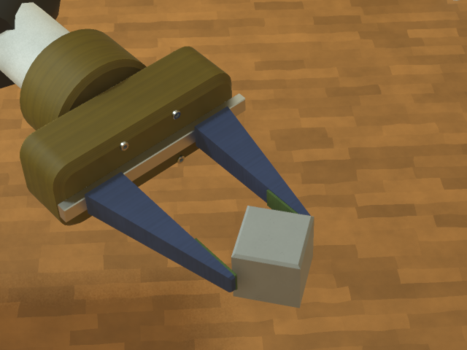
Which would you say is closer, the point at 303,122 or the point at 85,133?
the point at 85,133

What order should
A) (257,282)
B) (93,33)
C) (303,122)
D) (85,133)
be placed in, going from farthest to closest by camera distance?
(303,122) → (93,33) → (85,133) → (257,282)

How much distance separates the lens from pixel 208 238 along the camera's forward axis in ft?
5.162

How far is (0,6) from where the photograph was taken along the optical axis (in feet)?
2.104

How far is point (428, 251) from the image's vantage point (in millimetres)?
1558

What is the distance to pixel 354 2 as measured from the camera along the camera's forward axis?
6.667ft

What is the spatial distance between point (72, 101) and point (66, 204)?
2.30 inches

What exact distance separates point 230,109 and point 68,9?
1.447 meters

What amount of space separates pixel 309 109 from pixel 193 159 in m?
0.219

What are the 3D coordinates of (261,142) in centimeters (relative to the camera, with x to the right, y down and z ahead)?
(4.3, -5.0, 173.2)

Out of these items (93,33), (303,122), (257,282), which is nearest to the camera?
(257,282)

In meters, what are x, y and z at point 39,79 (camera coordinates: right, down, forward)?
(-0.104, -0.051, 0.604)

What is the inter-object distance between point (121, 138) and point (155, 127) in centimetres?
2.1

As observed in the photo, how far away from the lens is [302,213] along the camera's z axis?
21.94 inches

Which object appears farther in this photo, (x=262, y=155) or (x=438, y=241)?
(x=438, y=241)

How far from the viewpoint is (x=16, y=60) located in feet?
2.077

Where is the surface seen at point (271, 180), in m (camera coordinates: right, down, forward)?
(0.019, 0.003, 0.572)

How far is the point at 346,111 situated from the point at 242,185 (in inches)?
9.52

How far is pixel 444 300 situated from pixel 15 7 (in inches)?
38.15

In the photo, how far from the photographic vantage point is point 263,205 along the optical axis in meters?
1.626

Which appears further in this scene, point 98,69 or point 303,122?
point 303,122

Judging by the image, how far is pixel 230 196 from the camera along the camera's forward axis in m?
1.639

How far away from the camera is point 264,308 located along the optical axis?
1477 mm
